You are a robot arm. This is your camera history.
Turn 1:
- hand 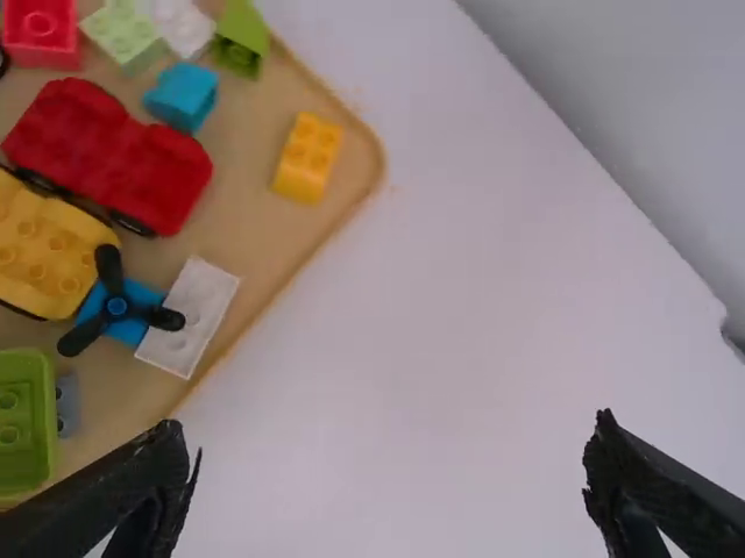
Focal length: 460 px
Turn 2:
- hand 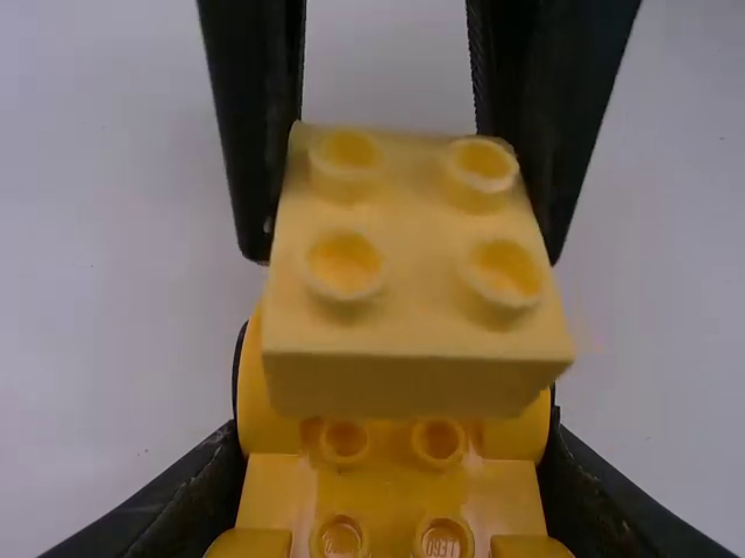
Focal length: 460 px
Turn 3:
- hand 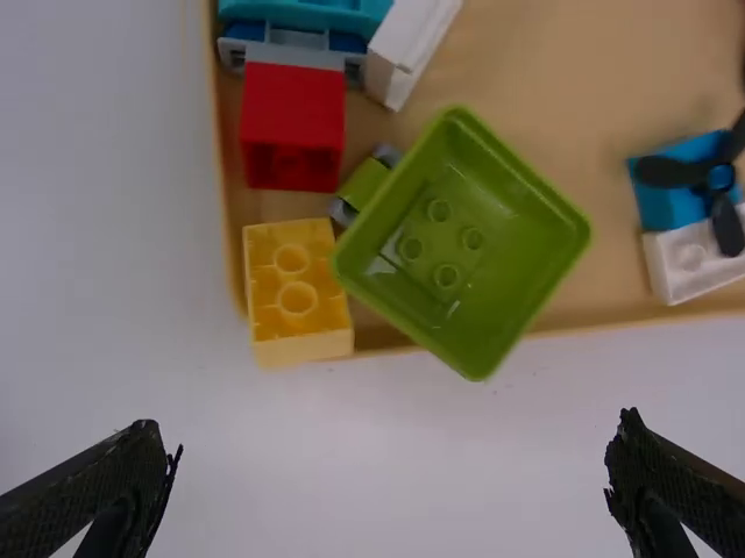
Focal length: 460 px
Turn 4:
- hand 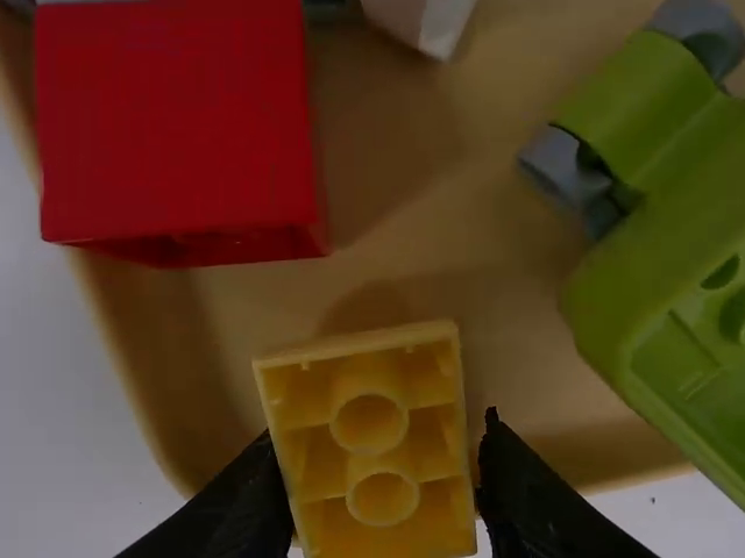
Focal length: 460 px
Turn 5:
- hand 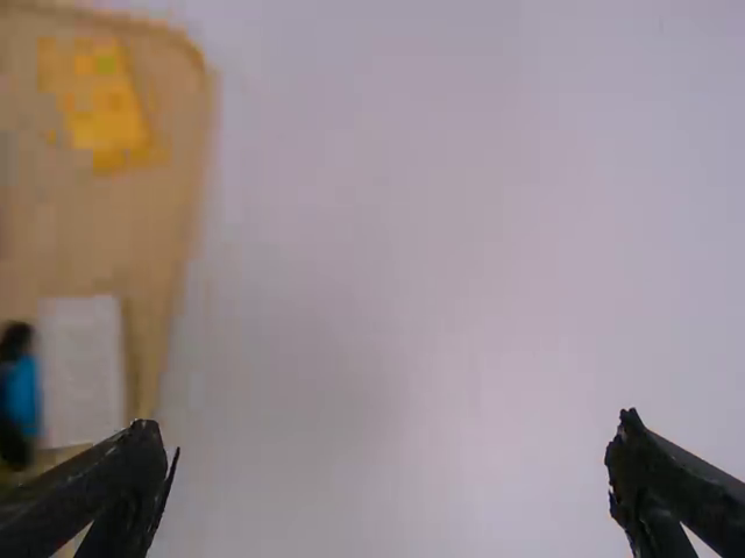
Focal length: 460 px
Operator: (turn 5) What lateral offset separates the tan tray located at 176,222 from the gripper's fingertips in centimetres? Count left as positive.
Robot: 10.5
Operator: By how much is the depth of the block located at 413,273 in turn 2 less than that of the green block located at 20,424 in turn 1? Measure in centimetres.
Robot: 16.1
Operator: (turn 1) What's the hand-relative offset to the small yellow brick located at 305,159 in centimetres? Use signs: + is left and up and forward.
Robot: [5.0, 1.6, 22.6]
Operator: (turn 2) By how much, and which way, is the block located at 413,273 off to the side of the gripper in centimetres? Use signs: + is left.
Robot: -0.3
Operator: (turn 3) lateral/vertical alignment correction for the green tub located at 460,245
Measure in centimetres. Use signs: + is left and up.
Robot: [-2.8, 1.3]
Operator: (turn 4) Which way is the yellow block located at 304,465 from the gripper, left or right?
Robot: left
